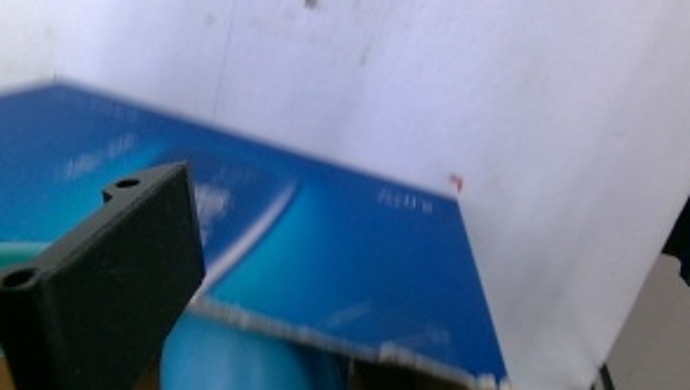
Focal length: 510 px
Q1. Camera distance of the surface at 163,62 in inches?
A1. 11.7 in

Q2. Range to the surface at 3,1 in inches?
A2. 11.5 in

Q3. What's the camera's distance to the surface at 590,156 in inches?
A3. 11.8 in

